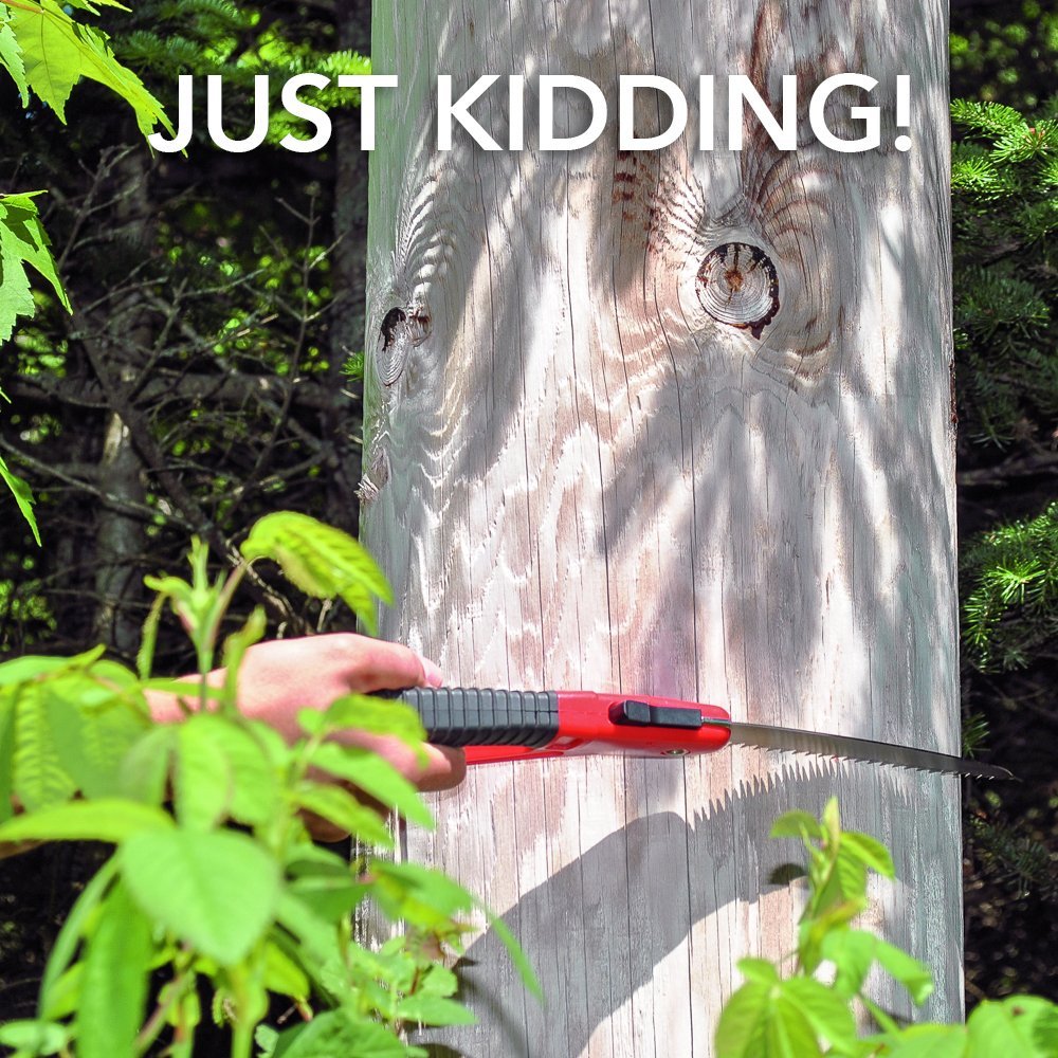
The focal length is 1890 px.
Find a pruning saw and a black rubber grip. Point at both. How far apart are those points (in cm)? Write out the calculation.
Pruning saw: at (631, 729), depth ≈ 90.4 cm
Black rubber grip: at (485, 714), depth ≈ 88.3 cm
Offset across the image ≈ 7.0 cm
Depth offset = 90.4 − 88.3 = 2.1 cm
Distance = √(offset across the image² + depth offset²) = √(7.0² + 2.1²) = 7.3 cm
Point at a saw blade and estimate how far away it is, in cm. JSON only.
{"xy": [856, 749], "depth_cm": 96.4}
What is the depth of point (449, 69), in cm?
101.5
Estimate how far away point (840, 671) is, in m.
0.967
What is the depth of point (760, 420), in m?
0.968
